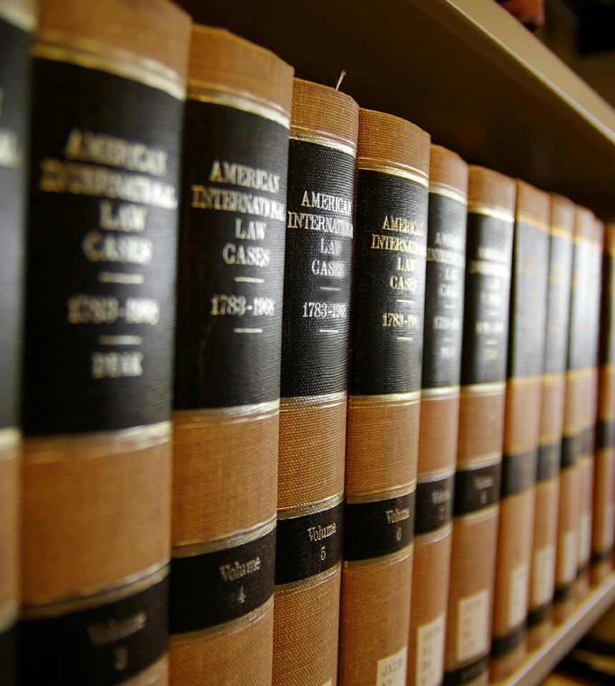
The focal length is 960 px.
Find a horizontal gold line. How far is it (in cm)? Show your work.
Position in the image: (109, 62)
Opposite edges: (39, 41), (182, 85)
Size in the image = √((182 − 39)² + (85 − 41)²) = 150 px
Real size ≈ 4.4 cm
Distance from the camera = focal length × real size ÷ size in the image = 960 × 4.4 ÷ 150 = 28.2 cm
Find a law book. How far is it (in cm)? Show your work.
Position in the image: (519, 427)
Opposite edges: (501, 677), (533, 188)
Size in the image = √((533 − 501)² + (677 − 188)²) = 490 px
Real size ≈ 27.5 cm
Distance from the camera = focal length × real size ÷ size in the image = 960 × 27.5 ÷ 490 = 53.9 cm
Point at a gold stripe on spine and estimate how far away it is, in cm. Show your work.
Position in the image: (96, 594)
Opposite edges: (23, 616), (167, 573)
Size in the image = √((167 − 23)² + (616 − 573)²) = 150 px
Real size ≈ 4.5 cm
Distance from the camera = focal length × real size ÷ size in the image = 960 × 4.5 ÷ 150 = 28.8 cm
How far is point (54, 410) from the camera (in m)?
0.28
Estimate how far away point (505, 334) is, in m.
0.51
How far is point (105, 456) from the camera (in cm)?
28.4
